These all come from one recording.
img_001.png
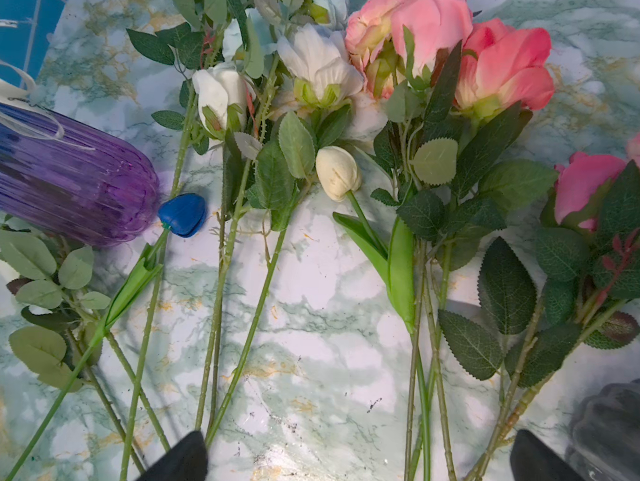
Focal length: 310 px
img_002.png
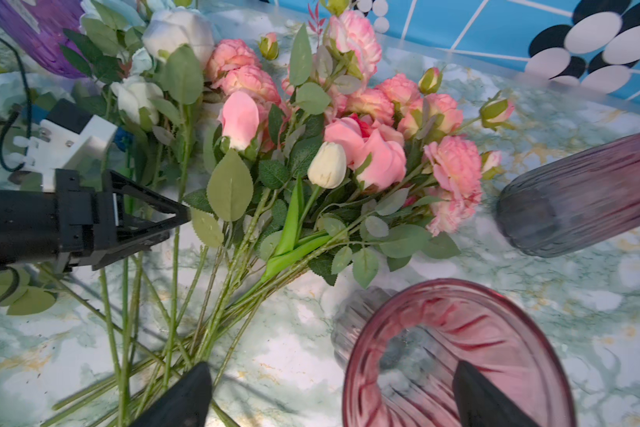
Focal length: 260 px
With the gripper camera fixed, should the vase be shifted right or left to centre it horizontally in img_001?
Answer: right
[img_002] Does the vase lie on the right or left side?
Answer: right
